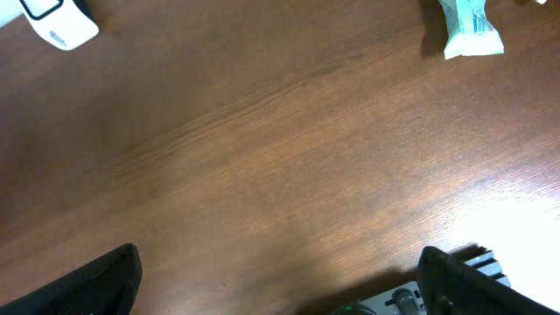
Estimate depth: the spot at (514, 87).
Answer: 394 millimetres
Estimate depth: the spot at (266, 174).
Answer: 444 millimetres
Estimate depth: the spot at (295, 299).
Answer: 414 millimetres
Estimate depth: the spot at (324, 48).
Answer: 452 millimetres
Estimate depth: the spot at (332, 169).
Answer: 427 millimetres
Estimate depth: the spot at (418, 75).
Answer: 420 millimetres
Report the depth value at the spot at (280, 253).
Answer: 426 millimetres
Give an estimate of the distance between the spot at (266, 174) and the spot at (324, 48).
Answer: 220 millimetres
